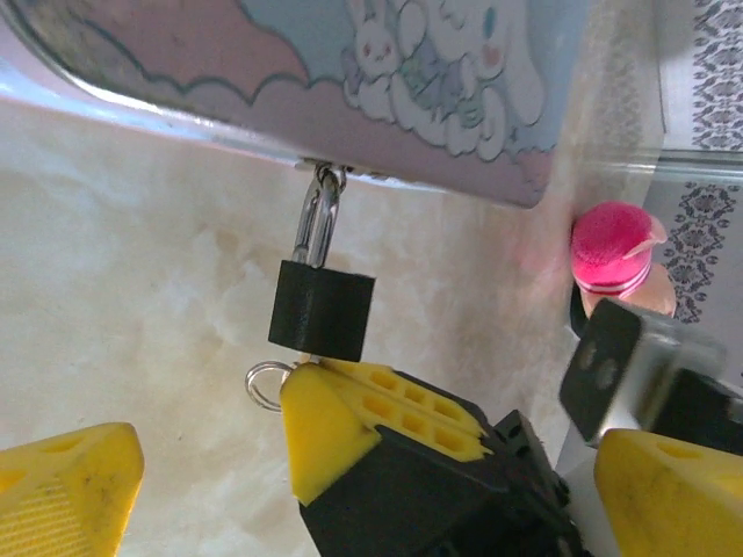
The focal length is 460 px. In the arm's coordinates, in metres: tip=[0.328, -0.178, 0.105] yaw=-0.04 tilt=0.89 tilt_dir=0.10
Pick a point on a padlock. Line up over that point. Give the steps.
Padlock: at (320, 304)
Going straight down, the gripper lands at: (148, 326)
Gap right in the image ≈ 0.036 m
Gap up in the image ≈ 0.007 m
Image right, in the arm's axes = (cos(yaw), sin(yaw)) = (cos(-0.04), sin(-0.04)) = (0.999, -0.040)
Image up, in the arm's axes = (-sin(yaw), cos(yaw)) = (0.040, 0.999)
Move = gap right · image right + gap up · image up = 0.036 · (0.999, -0.040) + 0.007 · (0.040, 0.999) = (0.036, 0.006) m
New position = tip + move = (0.328, -0.178) + (0.036, 0.006) = (0.364, -0.172) m
Length of the move = √(0.036² + 0.006²) = 0.036 m
Lined up before the move (within 0.02 m)? 0.036 ≥ 0.02, so no
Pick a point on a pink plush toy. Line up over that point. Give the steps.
Pink plush toy: at (615, 237)
Going straight down, the gripper lands at: (148, 326)
Gap right in the image ≈ 0.395 m
Gap up in the image ≈ -0.035 m (as if seen from straight overhead; perspective puts the point's pixel above the landing spot)
Image right, in the arm's axes = (cos(yaw), sin(yaw)) = (cos(-0.04), sin(-0.04)) = (0.999, -0.040)
Image up, in the arm's axes = (-sin(yaw), cos(yaw)) = (0.040, 0.999)
Move = gap right · image right + gap up · image up = 0.395 · (0.999, -0.040) + (-0.035) · (0.040, 0.999) = (0.393, -0.051) m
New position = tip + move = (0.328, -0.178) + (0.393, -0.051) = (0.721, -0.229) m
Length of the move = √(0.393² + (-0.051)²) = 0.396 m
Lined up before the move (within 0.02 m)? 0.396 ≥ 0.02, so no
